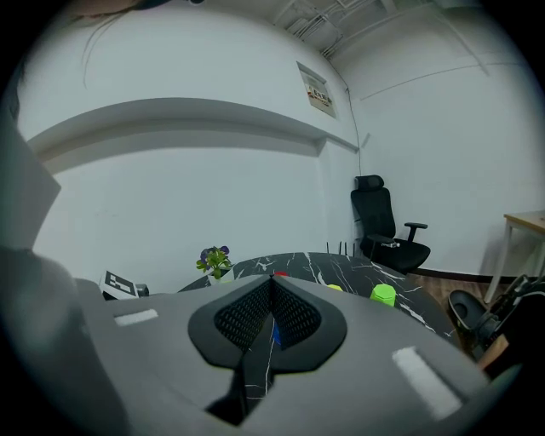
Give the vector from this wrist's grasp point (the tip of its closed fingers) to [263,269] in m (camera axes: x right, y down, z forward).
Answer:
(-0.034, 0.188, 0.414)

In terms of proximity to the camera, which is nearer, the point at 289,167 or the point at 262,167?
the point at 262,167

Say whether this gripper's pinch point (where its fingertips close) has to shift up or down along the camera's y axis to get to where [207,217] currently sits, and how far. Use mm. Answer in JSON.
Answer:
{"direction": "up", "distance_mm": 32}

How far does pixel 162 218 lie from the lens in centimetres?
45.7

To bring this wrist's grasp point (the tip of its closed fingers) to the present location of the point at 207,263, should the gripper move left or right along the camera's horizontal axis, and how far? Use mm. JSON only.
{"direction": "left", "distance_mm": 204}

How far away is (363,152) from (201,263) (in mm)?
1765

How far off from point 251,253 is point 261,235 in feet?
0.379

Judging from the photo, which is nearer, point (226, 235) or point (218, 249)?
point (218, 249)

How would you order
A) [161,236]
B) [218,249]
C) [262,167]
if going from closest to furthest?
[218,249] → [161,236] → [262,167]

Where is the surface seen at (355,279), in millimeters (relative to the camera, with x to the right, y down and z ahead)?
(265, 215, 344)

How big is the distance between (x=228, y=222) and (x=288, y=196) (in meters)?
0.423

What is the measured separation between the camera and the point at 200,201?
21.81 inches

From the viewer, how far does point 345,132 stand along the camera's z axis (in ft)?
3.389

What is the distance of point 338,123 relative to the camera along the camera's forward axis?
965 millimetres

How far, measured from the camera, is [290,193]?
2.812 ft

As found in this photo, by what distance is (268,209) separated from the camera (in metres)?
0.762

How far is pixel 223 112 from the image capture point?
514mm

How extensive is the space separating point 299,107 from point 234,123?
1.417 ft

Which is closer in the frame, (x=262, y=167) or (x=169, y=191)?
(x=169, y=191)

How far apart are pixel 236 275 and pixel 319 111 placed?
1.205 metres

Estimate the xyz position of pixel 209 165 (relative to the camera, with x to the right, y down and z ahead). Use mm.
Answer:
(-311, -235, 573)

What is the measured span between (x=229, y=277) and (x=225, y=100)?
72.0 centimetres

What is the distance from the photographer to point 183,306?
0.150 feet

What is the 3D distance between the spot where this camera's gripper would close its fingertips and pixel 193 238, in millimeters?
565

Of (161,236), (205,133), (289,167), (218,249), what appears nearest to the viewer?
(218,249)

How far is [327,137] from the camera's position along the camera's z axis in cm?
93.0

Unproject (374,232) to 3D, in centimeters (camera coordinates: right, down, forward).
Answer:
(98.7, 19.2, 105.4)
